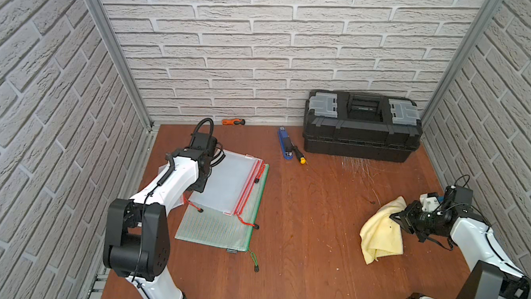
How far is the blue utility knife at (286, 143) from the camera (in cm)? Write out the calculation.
True size ≈ 14.4 cm
Edge pixels: (281, 126), (291, 160)
Size in pixels = √((291 − 281)² + (160 − 126)²) = 35 px
Focal length ≈ 290 px
Depth = focal length × true size / size in pixels = 290 × 14.4 / 35 = 119.3 cm
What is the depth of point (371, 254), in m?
0.863
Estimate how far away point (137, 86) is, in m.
1.119
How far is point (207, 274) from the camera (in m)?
0.847
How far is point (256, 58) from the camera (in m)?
1.036
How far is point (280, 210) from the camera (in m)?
0.976
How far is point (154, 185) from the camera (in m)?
0.539
